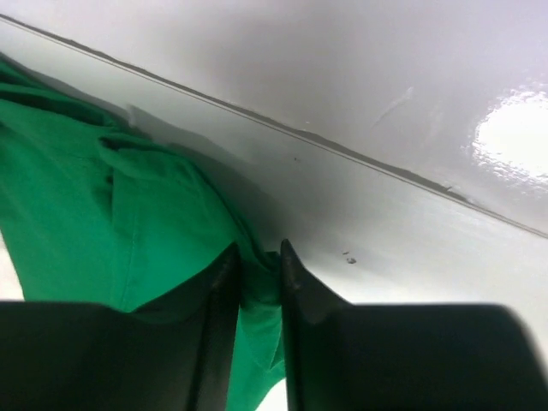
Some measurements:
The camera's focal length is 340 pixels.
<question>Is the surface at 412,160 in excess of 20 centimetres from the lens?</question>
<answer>nope</answer>
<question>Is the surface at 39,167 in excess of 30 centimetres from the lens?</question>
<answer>nope</answer>
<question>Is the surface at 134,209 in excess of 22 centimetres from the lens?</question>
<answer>nope</answer>
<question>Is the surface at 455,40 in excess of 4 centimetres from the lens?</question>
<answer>yep</answer>
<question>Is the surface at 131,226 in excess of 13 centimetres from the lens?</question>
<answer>yep</answer>
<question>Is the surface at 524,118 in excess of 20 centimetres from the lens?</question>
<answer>nope</answer>
